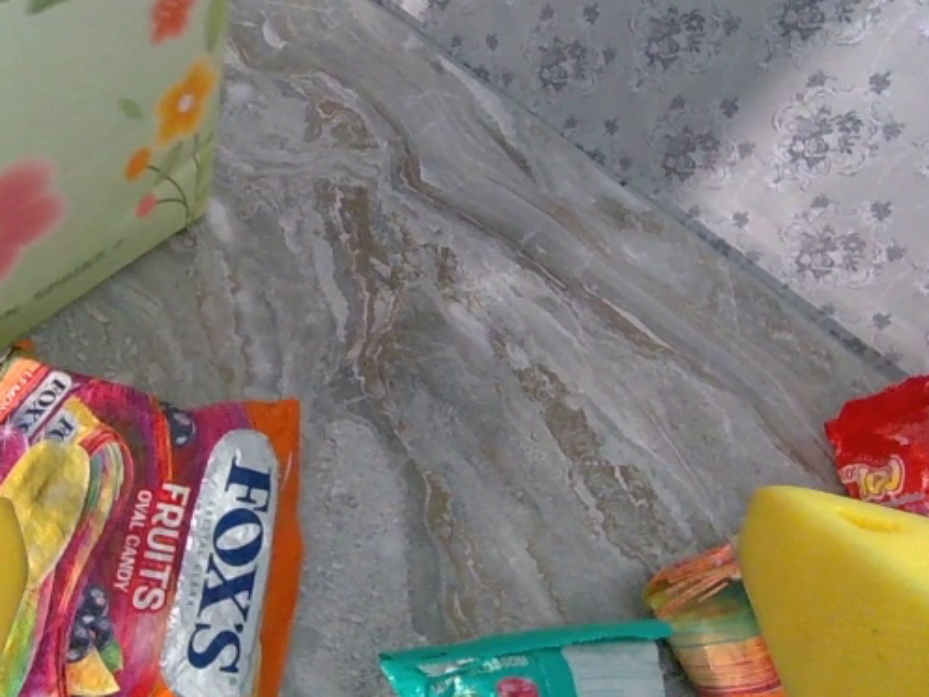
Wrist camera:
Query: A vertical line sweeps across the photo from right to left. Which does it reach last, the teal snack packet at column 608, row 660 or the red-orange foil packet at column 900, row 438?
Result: The teal snack packet.
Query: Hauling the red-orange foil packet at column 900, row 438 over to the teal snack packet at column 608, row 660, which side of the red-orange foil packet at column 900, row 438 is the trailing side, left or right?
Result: Right.
